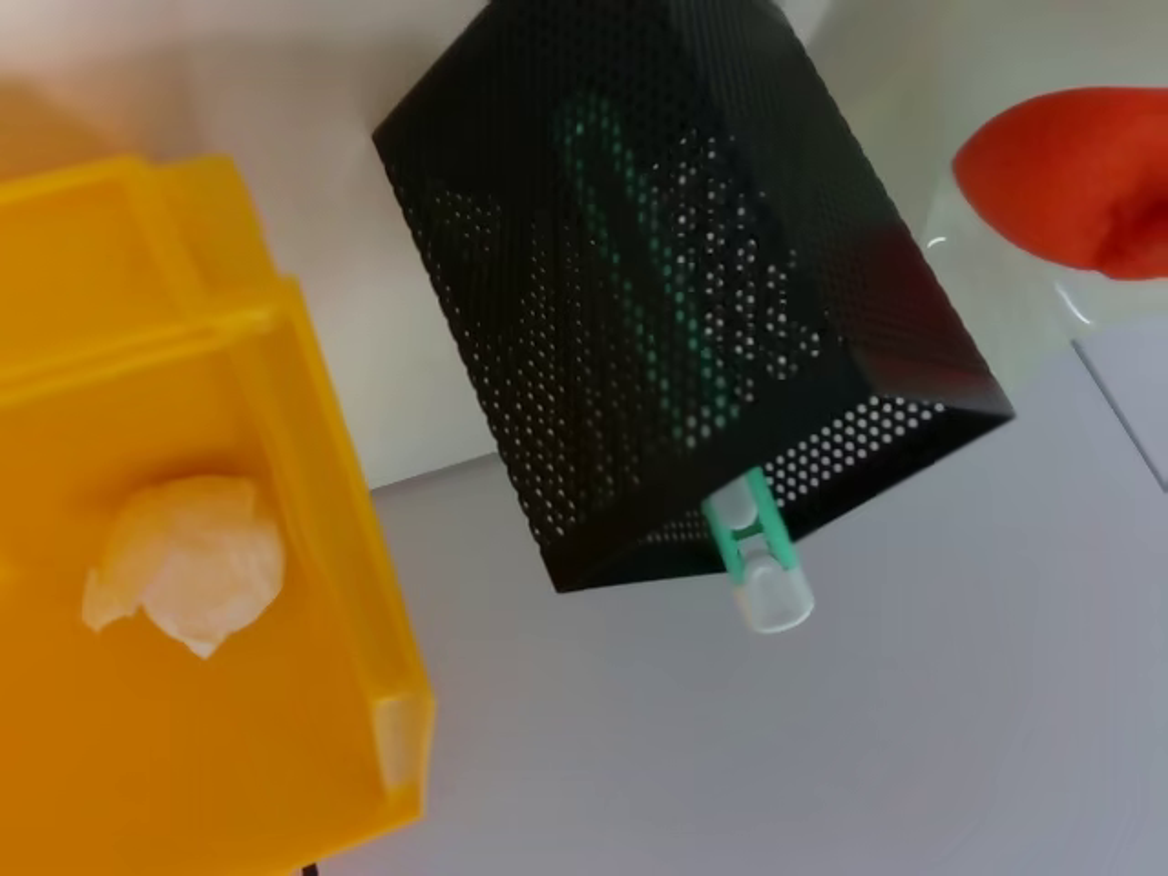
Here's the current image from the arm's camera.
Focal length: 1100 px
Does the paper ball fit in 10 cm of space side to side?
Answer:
yes
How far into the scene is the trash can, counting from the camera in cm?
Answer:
around 32.9 cm
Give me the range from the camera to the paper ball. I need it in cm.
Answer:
around 30.4 cm
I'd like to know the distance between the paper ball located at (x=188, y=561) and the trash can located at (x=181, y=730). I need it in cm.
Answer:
around 6.0 cm
